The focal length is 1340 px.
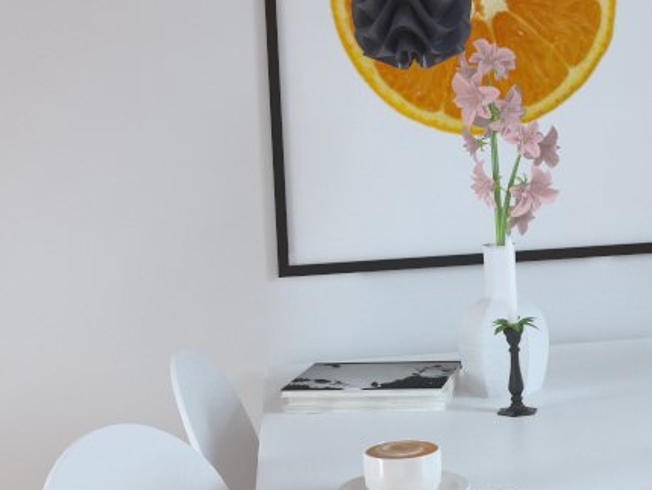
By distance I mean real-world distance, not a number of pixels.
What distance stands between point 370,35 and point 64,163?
911mm

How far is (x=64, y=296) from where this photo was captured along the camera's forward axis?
101 inches

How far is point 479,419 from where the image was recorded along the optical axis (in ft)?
6.69

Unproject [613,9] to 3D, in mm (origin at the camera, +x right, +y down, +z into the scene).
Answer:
(555, -453, 2538)

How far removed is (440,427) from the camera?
201 cm

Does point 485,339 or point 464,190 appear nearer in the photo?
point 485,339

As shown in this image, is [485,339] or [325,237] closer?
[485,339]

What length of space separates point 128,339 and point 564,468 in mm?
1079

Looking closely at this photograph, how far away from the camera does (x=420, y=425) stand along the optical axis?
203cm

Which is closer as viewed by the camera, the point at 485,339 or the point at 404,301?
the point at 485,339

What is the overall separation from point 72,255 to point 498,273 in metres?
0.84

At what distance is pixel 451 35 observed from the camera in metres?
1.84

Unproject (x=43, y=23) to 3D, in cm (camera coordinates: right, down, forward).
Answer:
(-52, -41, 252)

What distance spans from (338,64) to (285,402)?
0.69m

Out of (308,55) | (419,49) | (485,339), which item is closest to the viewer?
(419,49)

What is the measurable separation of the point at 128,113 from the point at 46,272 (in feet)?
1.08

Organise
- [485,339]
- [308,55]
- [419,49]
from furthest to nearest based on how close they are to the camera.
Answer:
[308,55] → [485,339] → [419,49]

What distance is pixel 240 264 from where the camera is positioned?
2.58m

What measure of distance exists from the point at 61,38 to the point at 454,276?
86 cm

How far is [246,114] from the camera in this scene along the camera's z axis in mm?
2550

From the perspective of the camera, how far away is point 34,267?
2569mm

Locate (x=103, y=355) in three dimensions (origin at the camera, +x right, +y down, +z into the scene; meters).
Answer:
(-0.41, 0.20, 2.59)

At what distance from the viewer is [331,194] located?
256 centimetres
